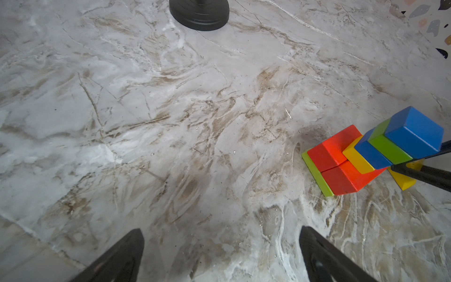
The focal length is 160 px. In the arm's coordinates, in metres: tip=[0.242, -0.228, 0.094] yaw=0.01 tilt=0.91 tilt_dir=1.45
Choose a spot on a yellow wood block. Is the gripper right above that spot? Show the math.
Yellow wood block: pixel (404, 181)
Going straight down, the gripper lands at: (207, 234)
Offset right in the image ~ 0.278 m
Offset up in the image ~ 0.060 m
Image right, in the arm's axes = (cos(yaw), sin(yaw)) = (cos(0.01), sin(0.01)) = (1.000, 0.010)
Image up, in the arm's axes = (-sin(yaw), cos(yaw)) = (-0.010, 1.000)
Move = offset right * image right + offset up * image up = 0.278 * (1.000, 0.010) + 0.060 * (-0.010, 1.000) = (0.277, 0.063) m
Goal = tip + move = (0.242, -0.228) + (0.277, 0.063) = (0.519, -0.165) m
Length of the move = sqrt(0.277**2 + 0.063**2) = 0.284 m
Lined up (within 0.02 m)? 0.284 >= 0.02, so no
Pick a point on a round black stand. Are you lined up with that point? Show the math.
Round black stand: pixel (202, 15)
Going straight down, the gripper lands at: (207, 234)
Offset right in the image ~ -0.023 m
Offset up in the image ~ 0.330 m
Image right, in the arm's axes = (cos(yaw), sin(yaw)) = (cos(0.01), sin(0.01)) = (1.000, 0.010)
Image up, in the arm's axes = (-sin(yaw), cos(yaw)) = (-0.010, 1.000)
Move = offset right * image right + offset up * image up = -0.023 * (1.000, 0.010) + 0.330 * (-0.010, 1.000) = (-0.026, 0.330) m
Goal = tip + move = (0.242, -0.228) + (-0.026, 0.330) = (0.216, 0.102) m
Length of the move = sqrt((-0.026)**2 + 0.330**2) = 0.331 m
Lined up (within 0.02 m)? 0.331 >= 0.02, so no
